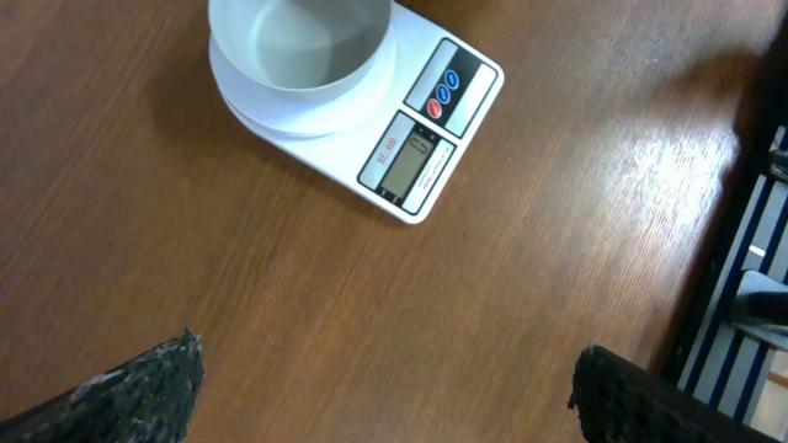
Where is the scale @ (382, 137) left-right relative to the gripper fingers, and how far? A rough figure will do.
Left: 0.01 m.
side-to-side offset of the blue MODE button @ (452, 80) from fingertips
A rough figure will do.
Right: 0.05 m.
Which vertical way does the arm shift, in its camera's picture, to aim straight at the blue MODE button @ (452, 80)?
Up.
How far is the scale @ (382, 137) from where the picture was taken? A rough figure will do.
About 0.32 m.
